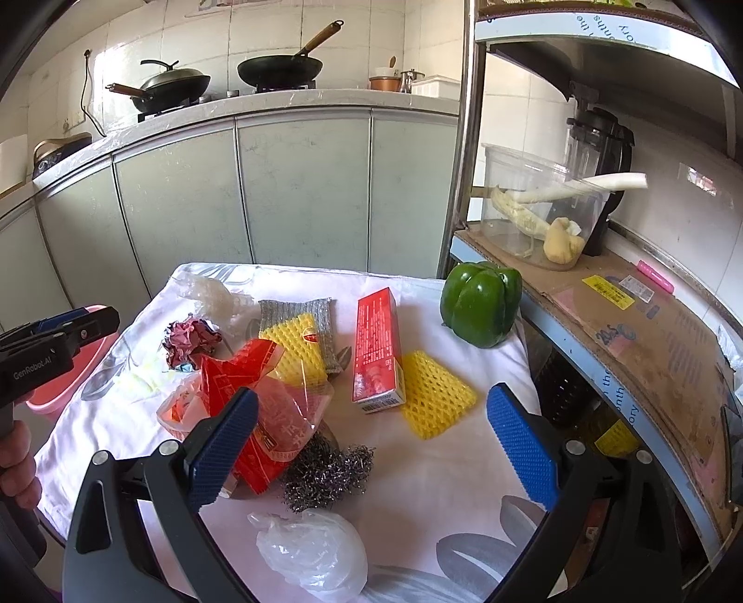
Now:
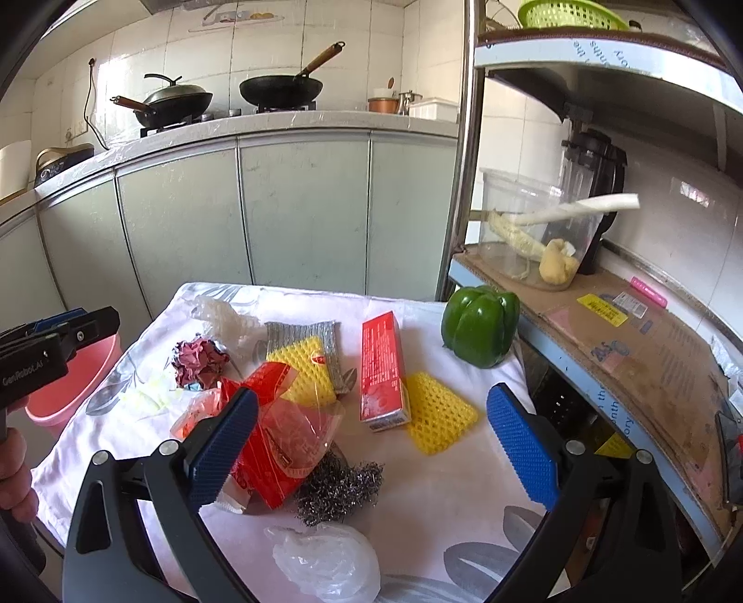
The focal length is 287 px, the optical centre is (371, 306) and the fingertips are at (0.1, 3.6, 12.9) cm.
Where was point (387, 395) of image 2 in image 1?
[381, 375]
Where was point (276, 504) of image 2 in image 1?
[262, 489]
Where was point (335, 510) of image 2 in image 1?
[322, 497]
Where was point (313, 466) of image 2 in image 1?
[299, 449]
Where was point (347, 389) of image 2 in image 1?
[340, 369]
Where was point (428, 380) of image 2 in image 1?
[425, 359]
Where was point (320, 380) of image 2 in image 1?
[311, 359]
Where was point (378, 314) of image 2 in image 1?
[374, 291]
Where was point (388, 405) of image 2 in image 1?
[382, 385]
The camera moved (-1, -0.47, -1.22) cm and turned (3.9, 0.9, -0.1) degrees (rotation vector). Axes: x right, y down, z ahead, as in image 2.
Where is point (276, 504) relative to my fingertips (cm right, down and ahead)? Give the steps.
In image 1: (262, 489)
Lens distortion: too large to triangulate
Estimated depth ≈ 14.9 cm
Right of the camera ≈ -6.3 cm
Down from the camera ≈ 13.2 cm
Offset = (right, down, depth) - fingertips = (-6.3, 13.2, 14.9) - (0.1, 3.6, 12.9) = (-6.4, 9.6, 2.0) cm
If I closed now, would that point be between the fingertips? no
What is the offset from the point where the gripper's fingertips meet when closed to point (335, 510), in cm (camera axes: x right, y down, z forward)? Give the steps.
In image 1: (322, 497)
Lens distortion: too large to triangulate
Estimated depth ≈ 15.5 cm
Right of the camera ≈ -2.4 cm
Down from the camera ≈ 13.7 cm
Offset = (right, down, depth) - fingertips = (-2.4, 13.7, 15.5) - (0.1, 3.6, 12.9) = (-2.5, 10.1, 2.6) cm
If I closed now, would that point be between the fingertips? no
